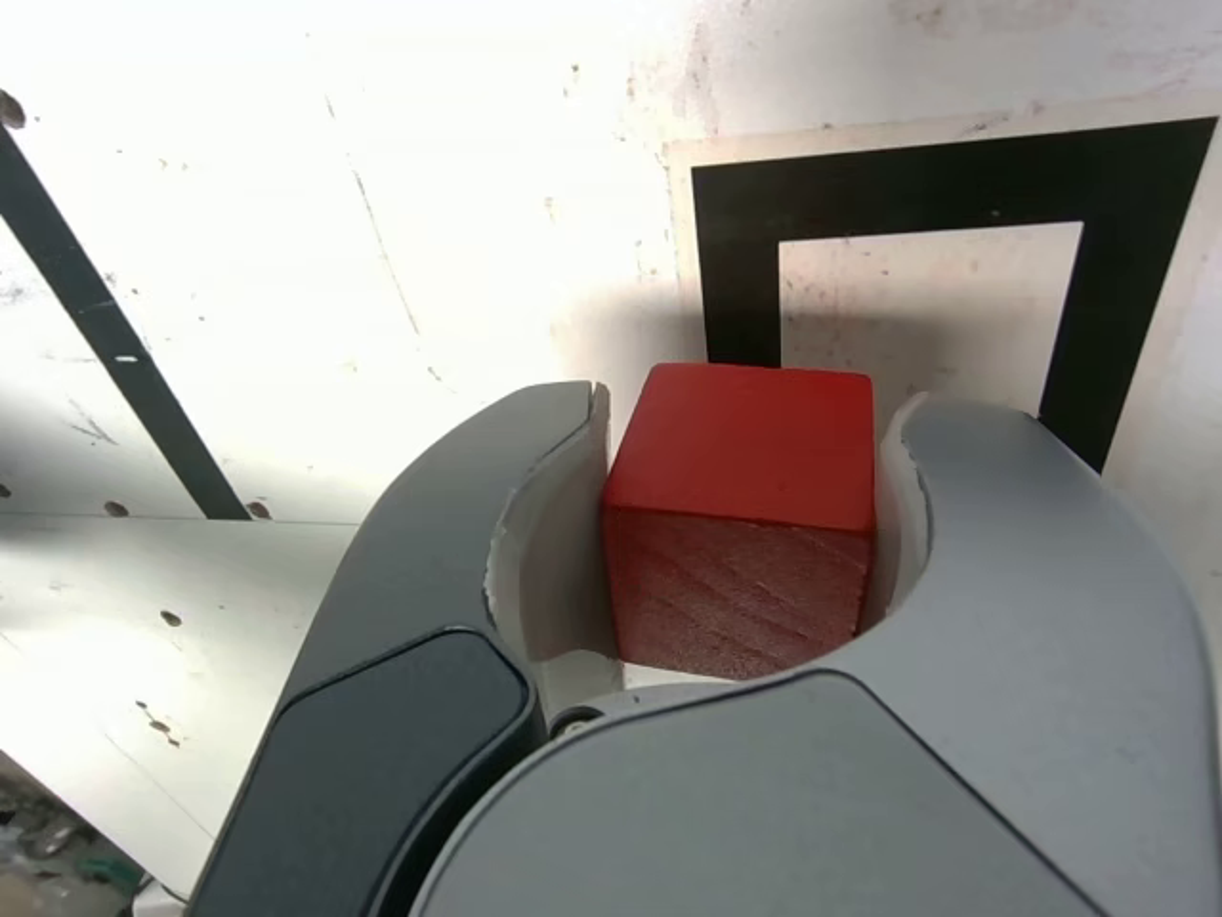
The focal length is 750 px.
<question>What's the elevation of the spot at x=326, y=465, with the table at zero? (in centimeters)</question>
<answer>0.0</answer>
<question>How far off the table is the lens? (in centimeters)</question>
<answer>16.4</answer>
